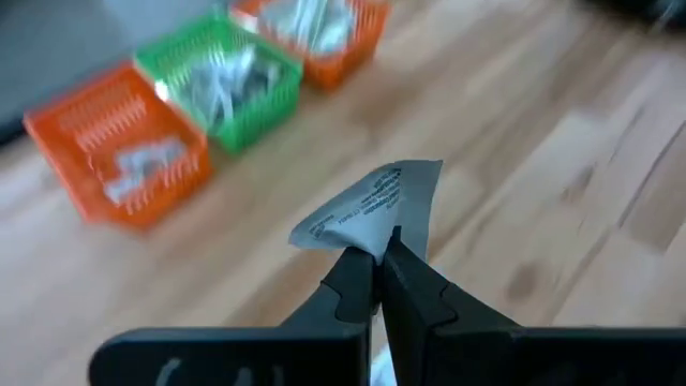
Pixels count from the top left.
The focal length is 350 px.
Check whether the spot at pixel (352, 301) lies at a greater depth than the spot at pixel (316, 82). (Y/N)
N.
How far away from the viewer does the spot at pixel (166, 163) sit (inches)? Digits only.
13.4
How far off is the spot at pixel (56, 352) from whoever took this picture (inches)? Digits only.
10.6
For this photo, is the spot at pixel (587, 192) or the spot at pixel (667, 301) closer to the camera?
spot at pixel (667, 301)
